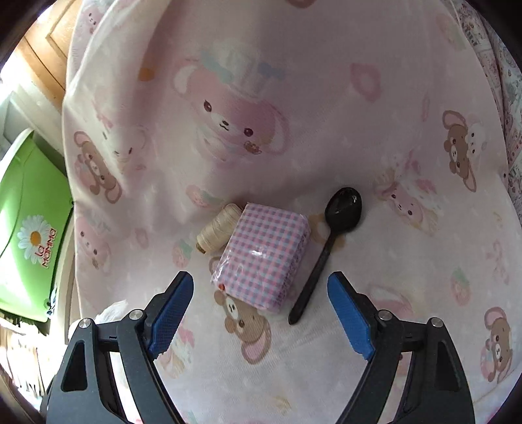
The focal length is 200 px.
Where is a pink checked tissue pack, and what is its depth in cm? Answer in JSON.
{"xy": [260, 261], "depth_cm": 13.3}
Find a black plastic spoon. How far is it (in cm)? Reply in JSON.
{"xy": [343, 209], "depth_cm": 14.9}
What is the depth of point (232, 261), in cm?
13.9
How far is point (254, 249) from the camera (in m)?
0.139
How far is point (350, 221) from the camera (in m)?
0.146
